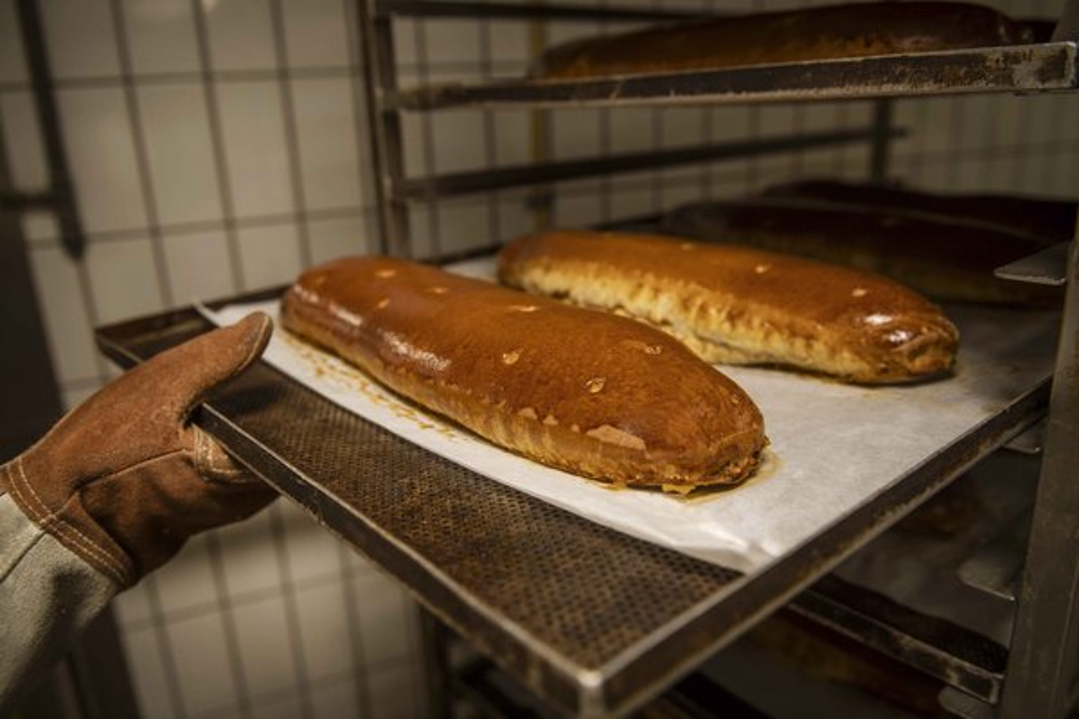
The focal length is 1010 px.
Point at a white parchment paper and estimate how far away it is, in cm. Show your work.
Pixel: (797, 425)
Endpoints: (214, 317), (1049, 367)
Span in pixels = √((1049 - 214)² + (367 - 317)²) = 836 px
Physical span ≈ 59.8 cm
Distance = focal length × physical span / span in pixels = 1010 × 59.8 / 836 = 72.2 cm
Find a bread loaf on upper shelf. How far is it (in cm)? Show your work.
Pixel: (535, 372)
Endpoints: (290, 290), (757, 452)
Span in pixels = √((757 - 290)² + (452 - 290)²) = 494 px
Physical span ≈ 36.2 cm
Distance = focal length × physical span / span in pixels = 1010 × 36.2 / 494 = 74.0 cm
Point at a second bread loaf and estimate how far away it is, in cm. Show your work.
Pixel: (743, 304)
Endpoints: (502, 250), (955, 347)
Span in pixels = √((955 - 502)² + (347 - 250)²) = 463 px
Physical span ≈ 40.5 cm
Distance = focal length × physical span / span in pixels = 1010 × 40.5 / 463 = 88.3 cm
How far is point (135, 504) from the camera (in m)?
0.829
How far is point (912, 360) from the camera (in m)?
0.800
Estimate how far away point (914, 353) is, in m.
0.800
